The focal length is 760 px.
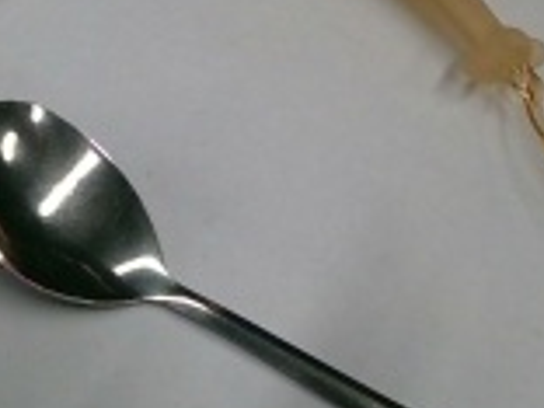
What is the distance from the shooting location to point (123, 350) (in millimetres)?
148

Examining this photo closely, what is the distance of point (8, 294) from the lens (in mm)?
149

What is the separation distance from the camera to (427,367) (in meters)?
0.161

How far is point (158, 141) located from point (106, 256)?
39 millimetres

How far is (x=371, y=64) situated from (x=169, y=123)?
0.204ft

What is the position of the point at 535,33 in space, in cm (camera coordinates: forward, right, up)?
(23.5, 7.7, 5.1)

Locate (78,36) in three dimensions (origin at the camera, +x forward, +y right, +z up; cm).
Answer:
(19.6, -5.2, 4.5)

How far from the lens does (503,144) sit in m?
0.204

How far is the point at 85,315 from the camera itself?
151 mm

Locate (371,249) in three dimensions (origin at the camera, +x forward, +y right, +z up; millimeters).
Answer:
(176, 21, -10)

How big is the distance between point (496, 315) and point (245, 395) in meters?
0.059

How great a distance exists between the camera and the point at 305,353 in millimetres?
156

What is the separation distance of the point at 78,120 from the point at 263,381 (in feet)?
0.250

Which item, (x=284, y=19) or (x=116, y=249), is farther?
(x=284, y=19)

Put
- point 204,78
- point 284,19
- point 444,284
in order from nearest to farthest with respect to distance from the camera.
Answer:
point 444,284 < point 204,78 < point 284,19

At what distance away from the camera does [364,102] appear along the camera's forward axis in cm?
20.3

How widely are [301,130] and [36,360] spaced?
0.285ft

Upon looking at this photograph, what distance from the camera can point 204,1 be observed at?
0.214 metres

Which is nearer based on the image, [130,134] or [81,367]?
[81,367]

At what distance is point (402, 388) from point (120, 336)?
57 millimetres

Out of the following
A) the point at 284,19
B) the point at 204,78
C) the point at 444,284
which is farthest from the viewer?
the point at 284,19

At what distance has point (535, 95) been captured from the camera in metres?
0.211

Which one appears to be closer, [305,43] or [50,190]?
[50,190]
